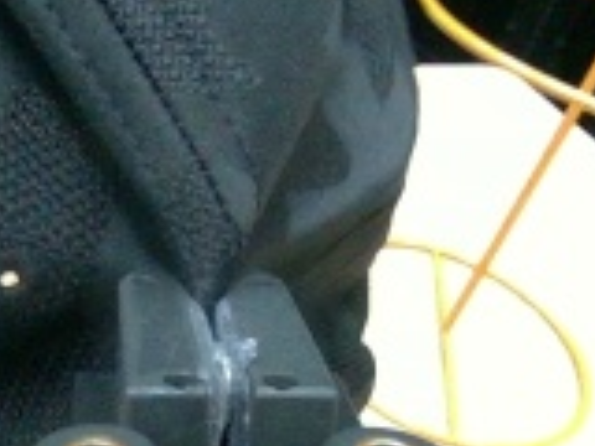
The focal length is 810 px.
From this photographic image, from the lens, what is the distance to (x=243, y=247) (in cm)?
11.3

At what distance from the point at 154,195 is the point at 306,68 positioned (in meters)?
0.032

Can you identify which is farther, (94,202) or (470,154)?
(470,154)

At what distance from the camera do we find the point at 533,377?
0.468m

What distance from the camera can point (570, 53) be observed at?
170.5 cm

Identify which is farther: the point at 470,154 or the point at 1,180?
the point at 470,154

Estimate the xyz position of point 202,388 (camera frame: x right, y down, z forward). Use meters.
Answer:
(-0.010, 0.017, 0.081)

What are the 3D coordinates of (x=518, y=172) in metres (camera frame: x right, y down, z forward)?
(0.158, -0.035, 0.656)

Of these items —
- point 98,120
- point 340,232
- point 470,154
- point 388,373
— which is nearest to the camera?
point 98,120

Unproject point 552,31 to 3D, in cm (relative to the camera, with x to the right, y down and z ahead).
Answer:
(44.7, -34.5, 164.8)

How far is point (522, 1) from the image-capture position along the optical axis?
1.645 m

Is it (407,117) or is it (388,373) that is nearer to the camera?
(407,117)

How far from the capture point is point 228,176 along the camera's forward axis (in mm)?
107

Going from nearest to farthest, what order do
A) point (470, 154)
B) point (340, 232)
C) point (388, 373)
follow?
point (340, 232), point (388, 373), point (470, 154)

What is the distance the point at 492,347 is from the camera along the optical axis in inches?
18.85

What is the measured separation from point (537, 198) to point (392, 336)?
0.220 m

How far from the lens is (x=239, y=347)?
0.090 meters

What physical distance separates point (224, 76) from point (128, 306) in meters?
0.033

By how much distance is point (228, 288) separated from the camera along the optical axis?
0.365 feet

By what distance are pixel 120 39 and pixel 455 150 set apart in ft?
1.902

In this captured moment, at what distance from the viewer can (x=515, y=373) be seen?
0.467 m

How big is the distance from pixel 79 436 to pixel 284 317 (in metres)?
0.033

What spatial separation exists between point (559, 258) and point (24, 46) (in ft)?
1.710
